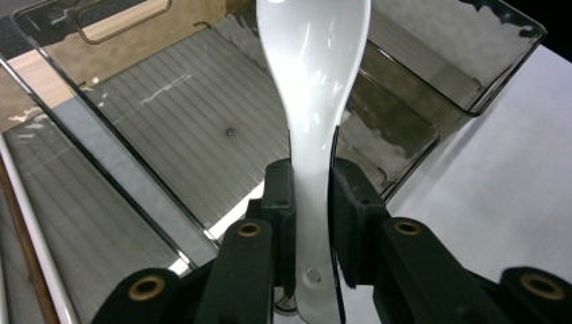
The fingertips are twelve centimetres off the table.
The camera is twenty-three centimetres above the table.
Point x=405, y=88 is seven centimetres above the table.
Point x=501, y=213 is zero centimetres above the table.
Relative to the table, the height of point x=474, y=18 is five centimetres.
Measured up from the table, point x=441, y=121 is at six centimetres.
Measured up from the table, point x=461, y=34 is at three centimetres.
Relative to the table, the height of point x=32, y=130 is zero centimetres.
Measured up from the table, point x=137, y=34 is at two centimetres.
